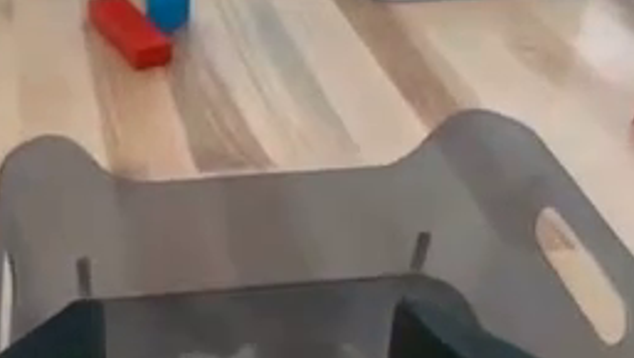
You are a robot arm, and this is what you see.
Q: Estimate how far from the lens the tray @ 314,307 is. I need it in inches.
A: I'd say 13.5 in.
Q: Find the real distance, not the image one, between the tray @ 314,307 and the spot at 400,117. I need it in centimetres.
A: I get 15.7 cm.
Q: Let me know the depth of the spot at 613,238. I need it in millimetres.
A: It's 273 mm away.
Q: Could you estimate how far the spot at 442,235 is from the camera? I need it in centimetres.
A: About 35.3 cm.
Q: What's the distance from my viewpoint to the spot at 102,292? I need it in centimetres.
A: Somewhere near 32.9 cm.
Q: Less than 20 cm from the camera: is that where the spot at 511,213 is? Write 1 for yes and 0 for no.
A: 0
